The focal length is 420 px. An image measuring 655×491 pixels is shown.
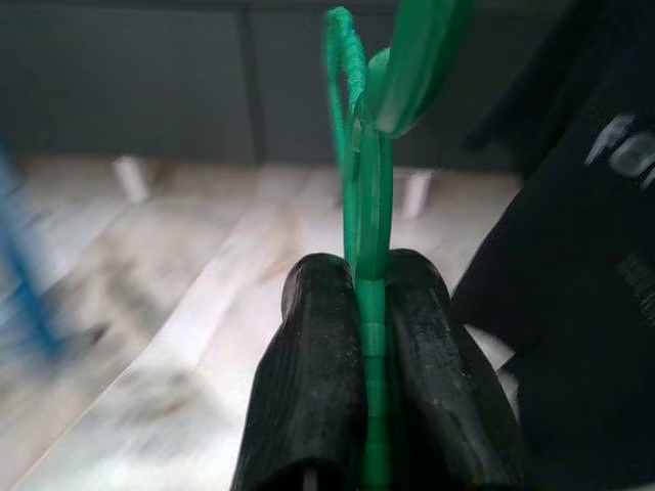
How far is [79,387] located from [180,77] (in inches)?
25.83

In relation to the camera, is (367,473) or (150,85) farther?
(150,85)

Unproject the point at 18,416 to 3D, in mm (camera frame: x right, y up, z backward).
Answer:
(-611, -340, -810)

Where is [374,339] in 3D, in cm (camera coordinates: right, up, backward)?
(0.8, -1.7, -7.4)

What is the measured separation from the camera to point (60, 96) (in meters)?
0.847

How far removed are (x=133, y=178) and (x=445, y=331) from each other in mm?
1194

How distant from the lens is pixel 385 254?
0.079m

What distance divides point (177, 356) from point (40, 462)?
0.288 m

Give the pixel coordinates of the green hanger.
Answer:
(366,204)

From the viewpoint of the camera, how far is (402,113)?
2.44 inches

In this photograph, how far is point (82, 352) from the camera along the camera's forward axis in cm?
89.1

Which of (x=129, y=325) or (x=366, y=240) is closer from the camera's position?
(x=366, y=240)

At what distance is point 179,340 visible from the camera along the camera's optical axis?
2.969 ft

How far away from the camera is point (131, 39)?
785mm

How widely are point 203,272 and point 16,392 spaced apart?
1.440ft

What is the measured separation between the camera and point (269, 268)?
3.329ft

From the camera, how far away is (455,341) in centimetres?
6.4

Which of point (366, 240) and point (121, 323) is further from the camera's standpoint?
point (121, 323)
